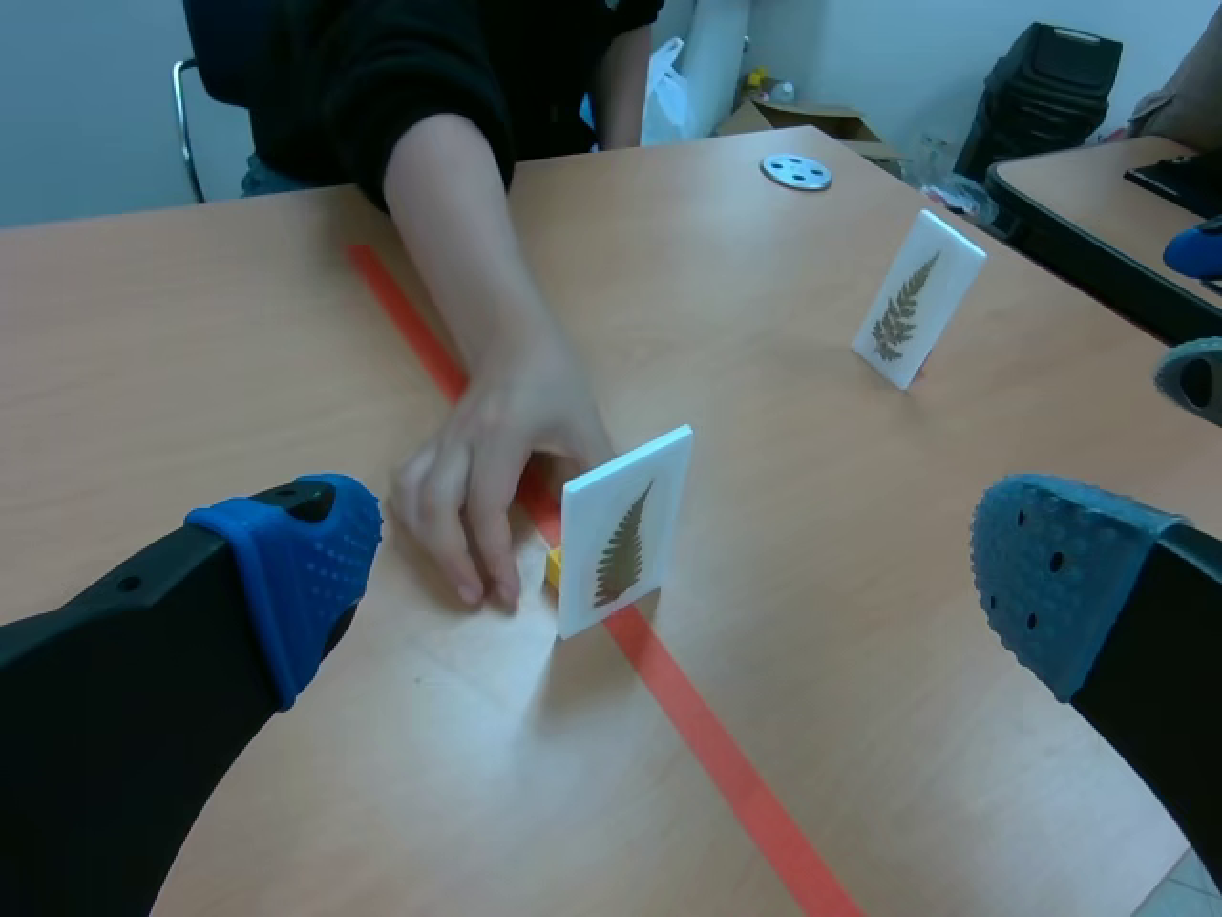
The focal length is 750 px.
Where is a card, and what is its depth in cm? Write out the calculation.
Position in the image: (936, 268)
Opposite edges: (874, 365), (956, 232)
Apparent size = √((956 − 874)² + (365 − 232)²) = 156 px
Actual size ≈ 10.5 cm
Depth = focal length × actual size ÷ apparent size = 750 × 10.5 ÷ 156 = 50.5 cm
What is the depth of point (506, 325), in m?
0.404
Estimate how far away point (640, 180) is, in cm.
67.8
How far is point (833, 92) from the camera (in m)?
1.974
